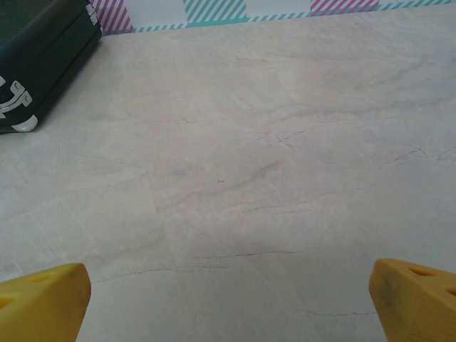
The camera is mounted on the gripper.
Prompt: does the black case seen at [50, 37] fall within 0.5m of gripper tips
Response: yes

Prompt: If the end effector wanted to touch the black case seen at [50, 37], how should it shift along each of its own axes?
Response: 0.184m left / 0.071m up / 0.251m forward

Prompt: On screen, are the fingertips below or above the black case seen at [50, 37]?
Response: below

